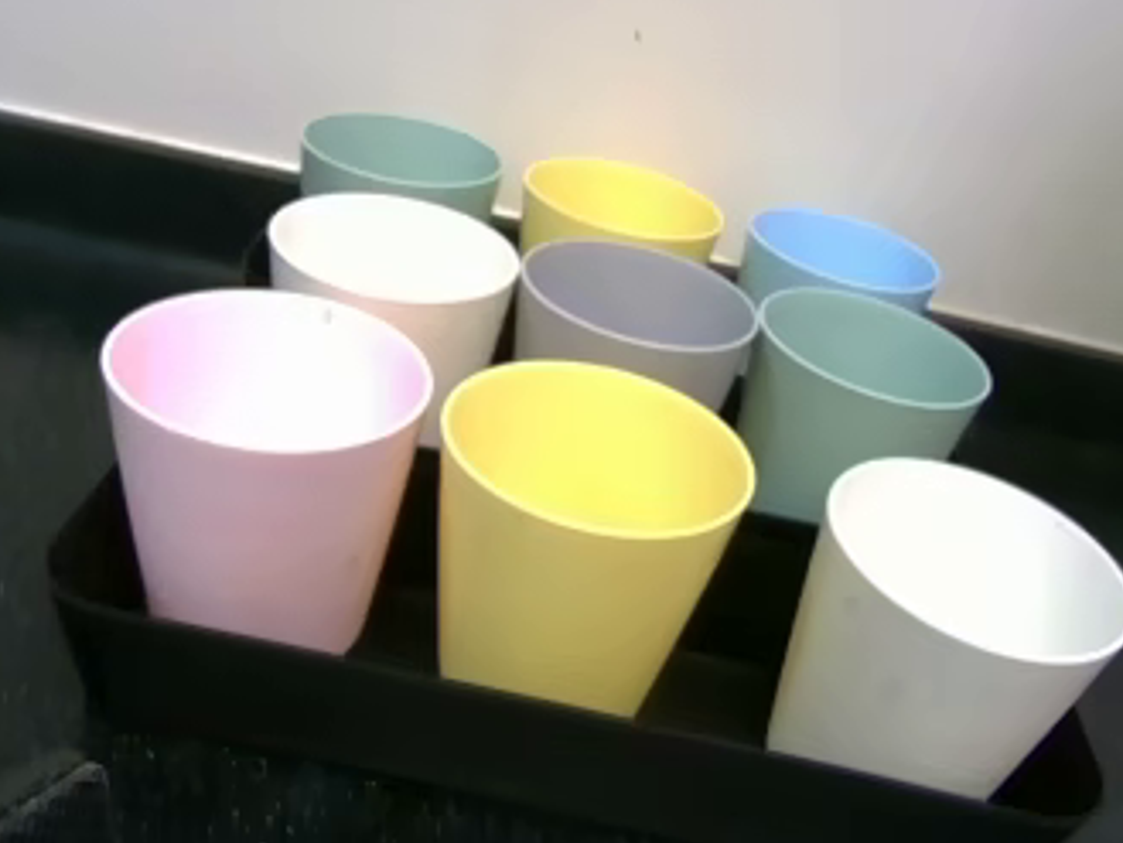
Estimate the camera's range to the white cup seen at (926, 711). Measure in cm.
Estimated at 24.8 centimeters.
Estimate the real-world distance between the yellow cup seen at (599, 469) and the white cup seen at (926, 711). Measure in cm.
Roughly 10.6 centimeters.
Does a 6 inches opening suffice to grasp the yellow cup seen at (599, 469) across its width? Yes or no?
Yes.
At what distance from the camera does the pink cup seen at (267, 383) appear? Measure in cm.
Maybe 29.3 centimeters.
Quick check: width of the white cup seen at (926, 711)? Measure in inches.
Looks like 2.6 inches.
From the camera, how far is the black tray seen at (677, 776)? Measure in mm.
Around 270 millimeters.
